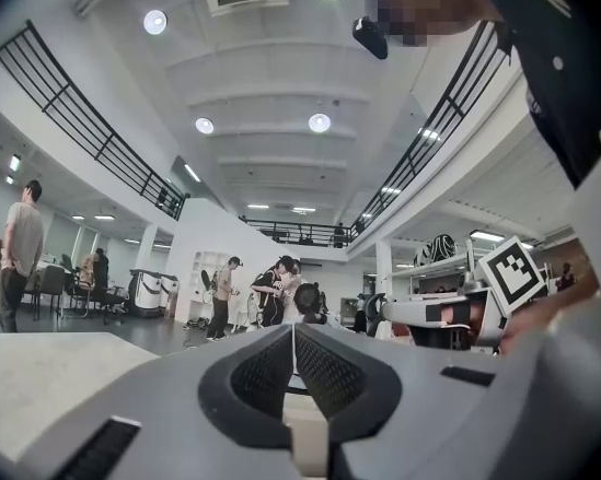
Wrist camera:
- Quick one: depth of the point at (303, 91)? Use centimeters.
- 336.3cm
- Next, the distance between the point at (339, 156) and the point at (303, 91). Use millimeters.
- 2490mm
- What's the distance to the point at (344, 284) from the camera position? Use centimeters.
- 553.6cm
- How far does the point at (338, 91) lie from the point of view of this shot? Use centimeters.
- 329.7cm
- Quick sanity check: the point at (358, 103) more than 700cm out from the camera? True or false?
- false
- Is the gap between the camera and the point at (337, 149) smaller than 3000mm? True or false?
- false
